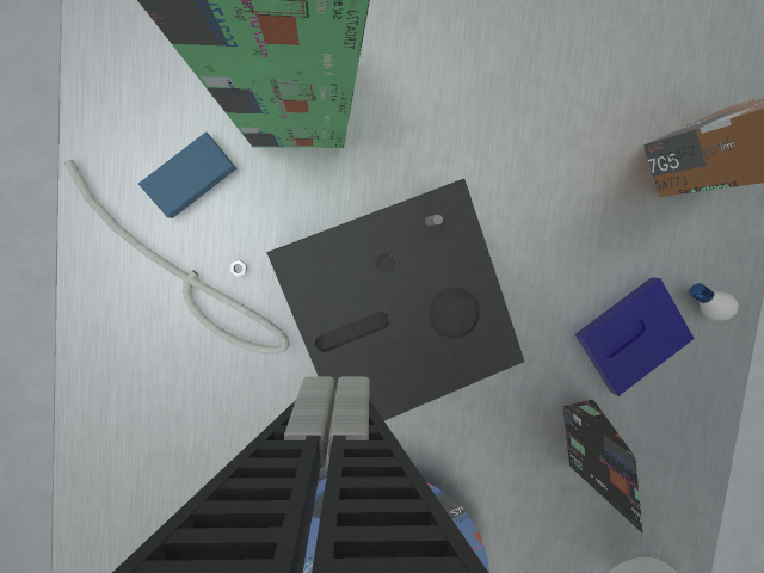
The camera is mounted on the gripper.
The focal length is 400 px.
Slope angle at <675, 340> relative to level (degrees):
0
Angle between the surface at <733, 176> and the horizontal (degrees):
90
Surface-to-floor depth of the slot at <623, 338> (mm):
4
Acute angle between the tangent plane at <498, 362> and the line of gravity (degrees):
90
